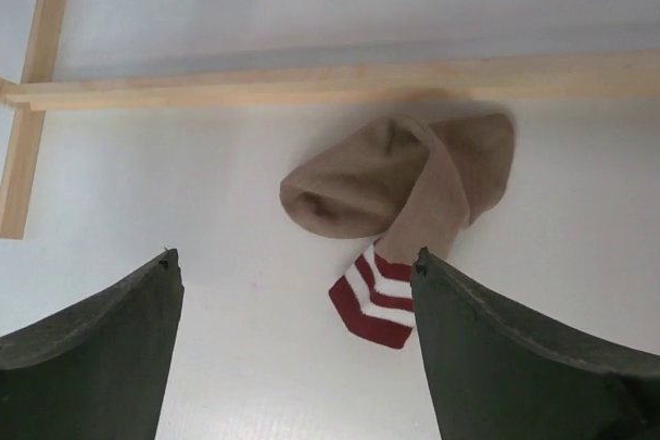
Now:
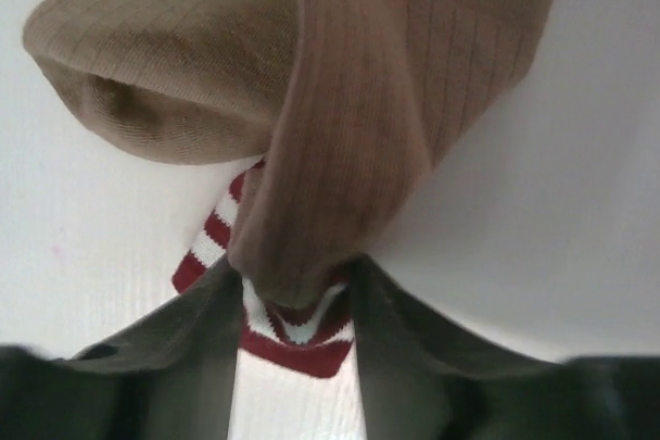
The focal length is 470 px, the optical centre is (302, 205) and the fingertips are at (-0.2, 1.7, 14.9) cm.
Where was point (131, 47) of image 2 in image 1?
[336, 180]
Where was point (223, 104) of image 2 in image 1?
[371, 206]
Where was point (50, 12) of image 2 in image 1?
[310, 165]
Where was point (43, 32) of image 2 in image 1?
[301, 174]
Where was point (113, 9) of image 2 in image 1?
[335, 164]
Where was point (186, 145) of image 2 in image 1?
[349, 227]
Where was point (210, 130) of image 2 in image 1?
[360, 221]
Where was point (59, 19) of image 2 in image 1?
[312, 168]
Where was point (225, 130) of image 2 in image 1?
[367, 221]
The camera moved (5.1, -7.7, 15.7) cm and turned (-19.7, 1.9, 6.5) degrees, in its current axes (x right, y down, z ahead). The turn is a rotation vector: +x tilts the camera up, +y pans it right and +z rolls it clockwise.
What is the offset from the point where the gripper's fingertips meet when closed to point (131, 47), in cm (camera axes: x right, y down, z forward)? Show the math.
Match in image 1: (336, 180)
Lens distortion: small
Without the rotation = (336, 180) rotated by (19.7, -1.9, -6.5) degrees = (309, 5)
Shift in x = 309 - 131 = 178 px
Pixels from centre = 309 - 302 = 7 px
Depth = (focal length * move right - pixels from centre * move ahead) / shift = (470 * 5.1 - 7 * 15.7) / 178 = (2397 - 109.9) / 178 = 2287.1 / 178 = 12.8 cm
Right of the camera = (x - centre x) * depth / focal length = (131 - 302) * 12.8 / 470 = -4.7 cm
Down from the camera = (y - centre y) * depth / focal length = (47 - 205) * 12.8 / 470 = -4.3 cm
From the fingertips = (right, down, depth) - fingertips = (-4.7, -4.3, 12.8) - (-0.2, 1.7, 14.9) = (-4.5, -6.0, -2.1) cm
Between the fingers? no
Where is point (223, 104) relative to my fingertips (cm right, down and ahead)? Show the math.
Match in image 1: (371, 206)
Lens distortion: small
Without the rotation = (371, 206) rotated by (19.7, -1.9, -6.5) degrees = (349, 31)
Shift in x = 349 - 223 = 126 px
Pixels from centre = 349 - 302 = 47 px
Depth = (focal length * move right - pixels from centre * move ahead) / shift = (470 * 5.1 - 47 * 15.7) / 126 = (2397 - 737.9) / 126 = 1659.1 / 126 = 13.2 cm
Right of the camera = (x - centre x) * depth / focal length = (223 - 302) * 13.2 / 470 = -2.2 cm
Down from the camera = (y - centre y) * depth / focal length = (104 - 205) * 13.2 / 470 = -2.8 cm
From the fingertips = (right, down, depth) - fingertips = (-2.2, -2.8, 13.2) - (-0.2, 1.7, 14.9) = (-2.0, -4.5, -1.7) cm
Between the fingers? no
